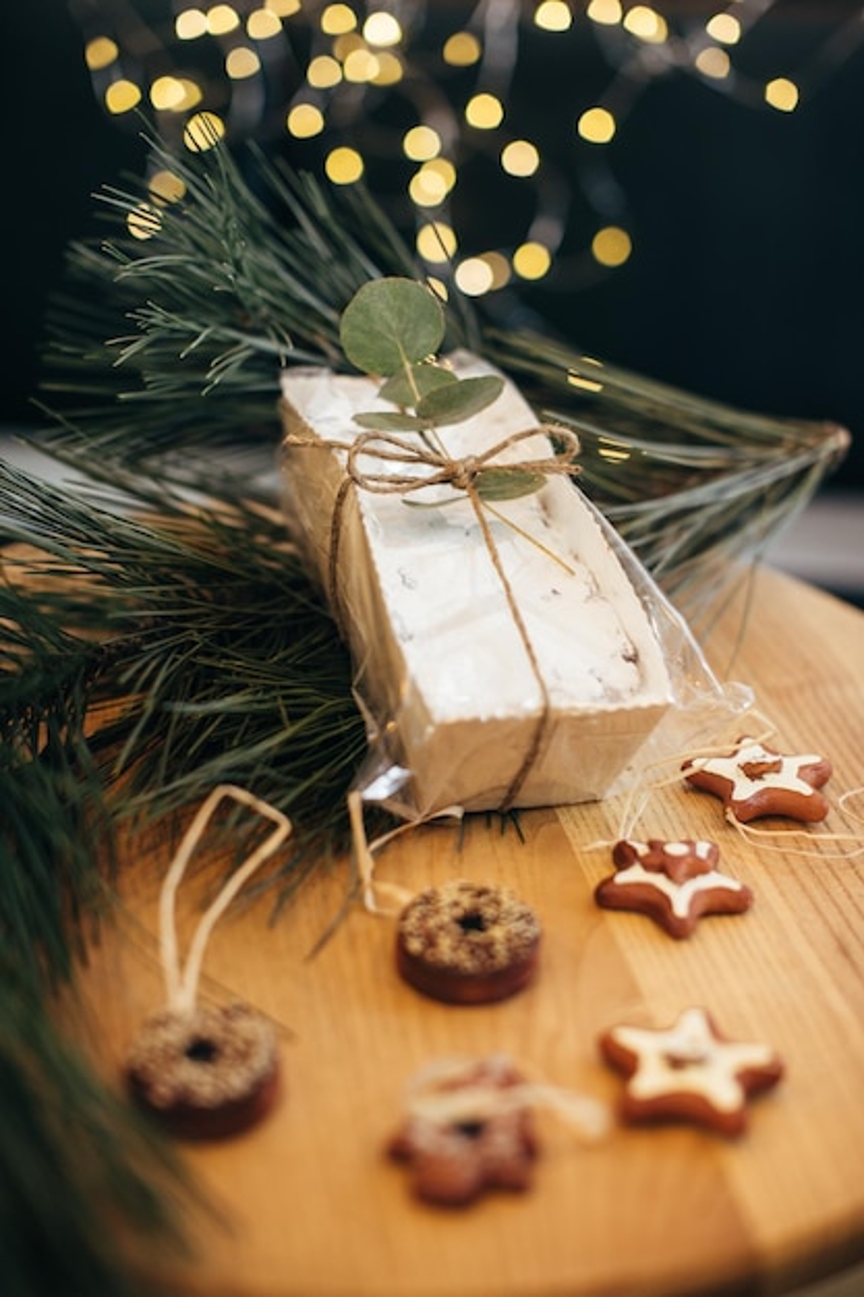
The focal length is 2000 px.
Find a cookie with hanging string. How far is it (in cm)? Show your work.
Location: (204, 1039)
Opposite edges: (195, 1138), (220, 786)
Apparent size = sqrt((220 - 195)**2 + (1138 - 786)**2) = 353 px
Real size ~ 9.8 cm
Distance from the camera = focal length * real size / apparent size = 2000 * 9.8 / 353 = 55.5 cm
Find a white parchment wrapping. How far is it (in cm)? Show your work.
Location: (469, 620)
Opposite edges: (299, 371), (601, 794)
Apparent size = sqrt((601 - 299)**2 + (794 - 371)**2) = 520 px
Real size ~ 17.0 cm
Distance from the camera = focal length * real size / apparent size = 2000 * 17.0 / 520 = 65.4 cm
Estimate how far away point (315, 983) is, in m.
0.602
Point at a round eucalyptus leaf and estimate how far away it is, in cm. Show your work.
Location: (390, 326)
Opposite edges: (342, 349), (438, 303)
Apparent size = sqrt((438 - 342)**2 + (349 - 303)**2) = 106 px
Real size ~ 3.6 cm
Distance from the camera = focal length * real size / apparent size = 2000 * 3.6 / 106 = 67.9 cm
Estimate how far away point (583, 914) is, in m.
0.631
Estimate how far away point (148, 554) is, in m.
0.723
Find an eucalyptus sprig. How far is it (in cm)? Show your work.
Location: (419, 376)
Opposite edges: (359, 289), (512, 498)
Apparent size = sqrt((512 - 359)**2 + (498 - 289)**2) = 259 px
Real size ~ 8.9 cm
Distance from the camera = focal length * real size / apparent size = 2000 * 8.9 / 259 = 68.7 cm
